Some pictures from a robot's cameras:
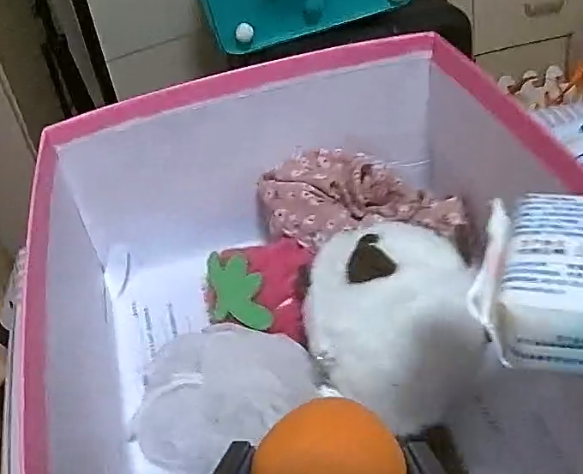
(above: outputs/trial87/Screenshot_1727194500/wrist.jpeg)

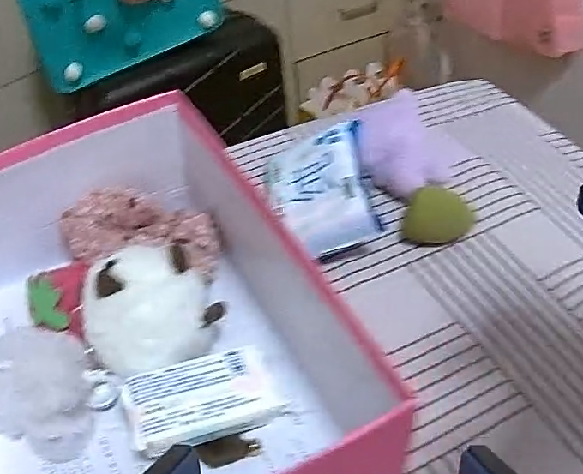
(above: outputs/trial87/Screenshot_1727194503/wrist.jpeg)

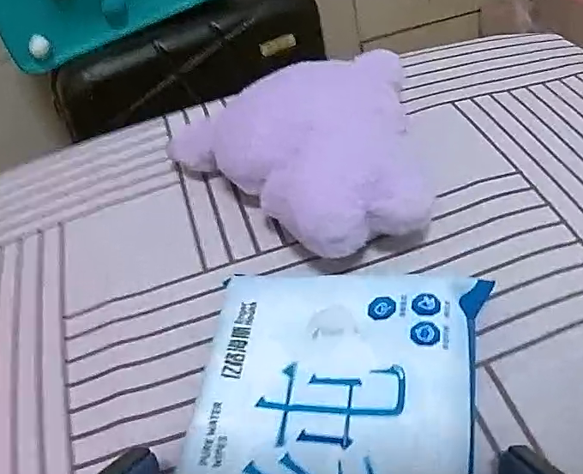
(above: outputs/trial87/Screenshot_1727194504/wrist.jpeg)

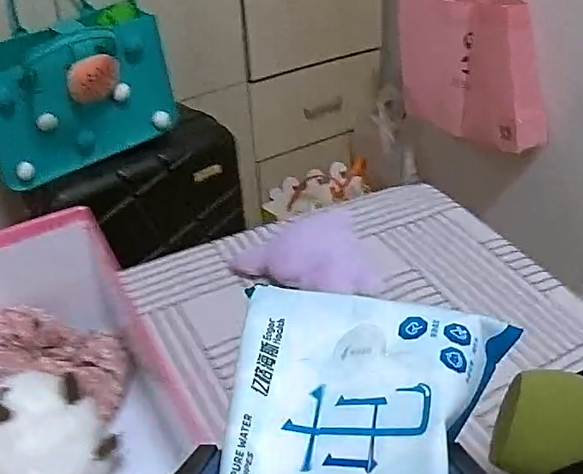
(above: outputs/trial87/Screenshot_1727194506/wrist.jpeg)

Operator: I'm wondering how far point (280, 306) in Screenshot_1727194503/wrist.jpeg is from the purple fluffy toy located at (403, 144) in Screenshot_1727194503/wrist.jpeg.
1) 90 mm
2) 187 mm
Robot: 2) 187 mm
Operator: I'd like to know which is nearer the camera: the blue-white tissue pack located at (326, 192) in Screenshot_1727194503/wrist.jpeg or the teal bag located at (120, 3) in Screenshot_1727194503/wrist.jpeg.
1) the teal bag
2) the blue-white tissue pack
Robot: 2) the blue-white tissue pack
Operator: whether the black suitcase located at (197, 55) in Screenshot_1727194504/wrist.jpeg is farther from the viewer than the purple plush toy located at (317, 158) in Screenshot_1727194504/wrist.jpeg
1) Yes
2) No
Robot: 1) Yes
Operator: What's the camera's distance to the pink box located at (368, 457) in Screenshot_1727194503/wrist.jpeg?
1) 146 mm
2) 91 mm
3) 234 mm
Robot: 3) 234 mm
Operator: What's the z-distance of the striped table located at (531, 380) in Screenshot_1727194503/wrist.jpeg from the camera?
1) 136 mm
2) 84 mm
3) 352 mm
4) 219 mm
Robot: 3) 352 mm
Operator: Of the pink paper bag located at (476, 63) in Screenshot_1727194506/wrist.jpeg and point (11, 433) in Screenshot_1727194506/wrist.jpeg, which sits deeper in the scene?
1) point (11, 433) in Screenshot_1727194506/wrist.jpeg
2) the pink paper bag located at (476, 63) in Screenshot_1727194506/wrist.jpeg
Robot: 2) the pink paper bag located at (476, 63) in Screenshot_1727194506/wrist.jpeg
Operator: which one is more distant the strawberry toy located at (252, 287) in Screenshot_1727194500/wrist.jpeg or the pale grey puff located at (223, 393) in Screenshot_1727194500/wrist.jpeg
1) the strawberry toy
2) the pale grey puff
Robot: 1) the strawberry toy
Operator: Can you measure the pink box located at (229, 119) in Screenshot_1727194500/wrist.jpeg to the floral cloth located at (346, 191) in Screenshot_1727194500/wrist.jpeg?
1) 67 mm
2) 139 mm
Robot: 1) 67 mm
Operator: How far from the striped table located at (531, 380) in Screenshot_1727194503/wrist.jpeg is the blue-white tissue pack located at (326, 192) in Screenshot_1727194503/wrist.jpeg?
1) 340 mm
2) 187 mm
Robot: 2) 187 mm
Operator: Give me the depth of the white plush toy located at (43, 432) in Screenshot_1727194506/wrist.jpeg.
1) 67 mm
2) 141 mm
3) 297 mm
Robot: 3) 297 mm
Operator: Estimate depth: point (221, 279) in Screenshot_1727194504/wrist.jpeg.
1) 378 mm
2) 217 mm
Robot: 2) 217 mm
